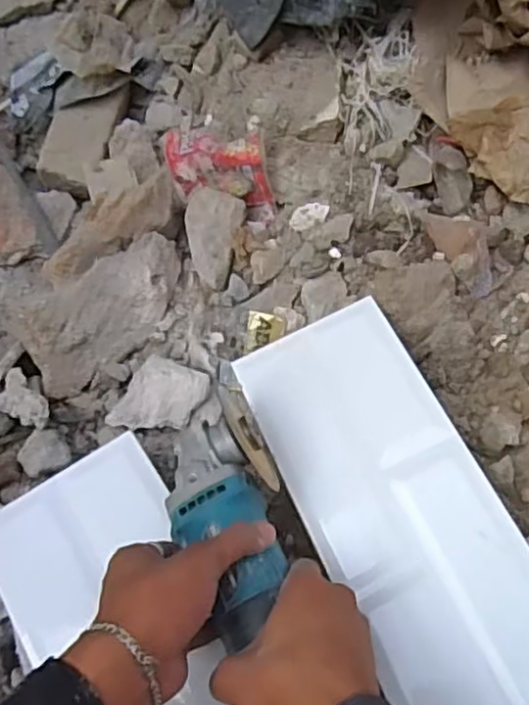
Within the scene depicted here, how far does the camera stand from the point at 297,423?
58.1cm

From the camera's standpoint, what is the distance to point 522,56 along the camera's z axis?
632 mm

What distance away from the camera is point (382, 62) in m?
0.646

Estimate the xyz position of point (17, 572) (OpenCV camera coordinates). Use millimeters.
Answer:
(-196, 177, 558)

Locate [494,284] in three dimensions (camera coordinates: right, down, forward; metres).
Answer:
(0.231, -0.068, 0.652)

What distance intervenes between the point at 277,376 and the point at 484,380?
204 mm

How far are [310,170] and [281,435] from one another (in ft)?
0.845

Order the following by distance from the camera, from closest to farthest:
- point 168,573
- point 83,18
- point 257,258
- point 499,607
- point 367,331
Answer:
point 168,573 < point 499,607 < point 367,331 < point 257,258 < point 83,18

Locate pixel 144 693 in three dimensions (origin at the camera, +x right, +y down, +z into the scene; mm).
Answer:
(-65, 191, 382)

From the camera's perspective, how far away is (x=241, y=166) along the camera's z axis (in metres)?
0.640

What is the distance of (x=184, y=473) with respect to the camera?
1.673ft

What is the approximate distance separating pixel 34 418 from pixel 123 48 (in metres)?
0.404

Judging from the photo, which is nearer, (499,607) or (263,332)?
(499,607)

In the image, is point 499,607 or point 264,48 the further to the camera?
point 264,48

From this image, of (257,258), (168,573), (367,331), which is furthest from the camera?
(257,258)

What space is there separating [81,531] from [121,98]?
0.465 m

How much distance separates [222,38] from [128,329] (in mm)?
342

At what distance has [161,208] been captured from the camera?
656 mm

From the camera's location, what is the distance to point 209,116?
0.742 m

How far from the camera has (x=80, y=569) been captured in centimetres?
55.1

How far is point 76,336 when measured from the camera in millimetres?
648

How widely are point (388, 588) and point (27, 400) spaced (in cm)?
35.4

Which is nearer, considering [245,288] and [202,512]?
[202,512]
